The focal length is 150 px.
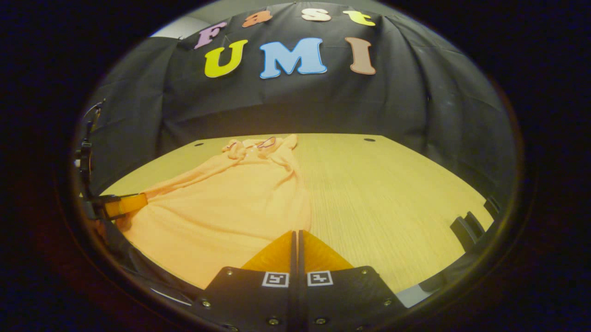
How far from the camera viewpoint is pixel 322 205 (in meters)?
0.225

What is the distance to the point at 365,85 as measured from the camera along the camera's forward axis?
61.6 cm

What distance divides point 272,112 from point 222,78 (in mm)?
449

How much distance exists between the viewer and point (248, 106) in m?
0.745

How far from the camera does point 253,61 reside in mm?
611

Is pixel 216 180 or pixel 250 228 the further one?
pixel 216 180

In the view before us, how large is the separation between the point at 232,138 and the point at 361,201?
0.792 m

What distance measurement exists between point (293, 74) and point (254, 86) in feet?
0.778

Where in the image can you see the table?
(392,193)

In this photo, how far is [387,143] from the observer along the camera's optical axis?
580 millimetres

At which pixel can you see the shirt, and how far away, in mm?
(221, 207), 209 mm

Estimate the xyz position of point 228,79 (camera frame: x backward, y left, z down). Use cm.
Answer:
(-67.0, 41.4, -63.0)

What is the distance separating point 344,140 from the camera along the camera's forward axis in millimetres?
623

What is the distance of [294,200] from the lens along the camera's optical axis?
23.3 cm

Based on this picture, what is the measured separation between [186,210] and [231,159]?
0.790 feet

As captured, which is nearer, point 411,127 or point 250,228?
point 250,228

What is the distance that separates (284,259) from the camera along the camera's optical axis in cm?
9.1

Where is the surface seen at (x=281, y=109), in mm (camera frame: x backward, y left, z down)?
(-743, 76, -375)

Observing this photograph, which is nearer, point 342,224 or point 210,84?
point 342,224
